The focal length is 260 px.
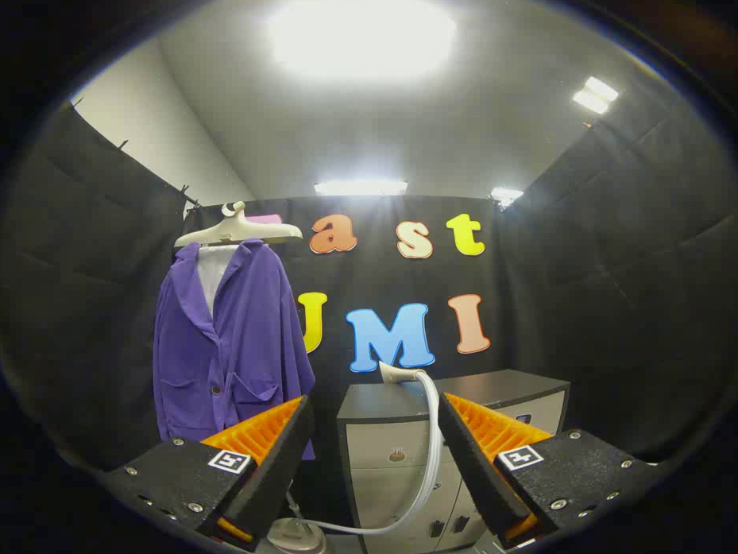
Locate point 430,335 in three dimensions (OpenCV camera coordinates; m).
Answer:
(0.258, 0.279, 1.035)

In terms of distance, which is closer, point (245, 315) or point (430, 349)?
point (245, 315)

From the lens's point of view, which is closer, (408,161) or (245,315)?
(245,315)

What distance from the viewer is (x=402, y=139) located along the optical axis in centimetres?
231.8

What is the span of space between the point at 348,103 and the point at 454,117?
0.993m

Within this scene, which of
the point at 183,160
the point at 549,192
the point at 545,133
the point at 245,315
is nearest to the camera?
the point at 245,315

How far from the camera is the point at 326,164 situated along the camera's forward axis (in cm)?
273.5

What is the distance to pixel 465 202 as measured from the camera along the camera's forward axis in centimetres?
126.8

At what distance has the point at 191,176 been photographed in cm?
173.8

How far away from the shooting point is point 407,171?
112.48 inches

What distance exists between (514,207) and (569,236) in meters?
0.401

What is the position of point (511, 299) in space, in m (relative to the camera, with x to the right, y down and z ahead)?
(0.604, 0.103, 0.988)

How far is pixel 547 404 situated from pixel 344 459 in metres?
0.443

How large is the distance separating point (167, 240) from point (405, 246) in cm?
126.1

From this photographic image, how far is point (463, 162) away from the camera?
2598 mm

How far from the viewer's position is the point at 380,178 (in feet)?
9.890

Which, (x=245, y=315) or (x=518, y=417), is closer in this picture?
(x=518, y=417)

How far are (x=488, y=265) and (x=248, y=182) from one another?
3.107 metres

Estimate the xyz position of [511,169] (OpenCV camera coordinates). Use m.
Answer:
(1.738, -1.537, 2.598)

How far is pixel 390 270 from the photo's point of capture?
1172 millimetres

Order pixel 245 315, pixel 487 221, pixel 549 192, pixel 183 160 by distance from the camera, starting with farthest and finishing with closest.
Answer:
1. pixel 183 160
2. pixel 487 221
3. pixel 549 192
4. pixel 245 315

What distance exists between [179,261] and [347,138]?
94.65 inches

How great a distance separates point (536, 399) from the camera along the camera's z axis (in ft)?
1.280
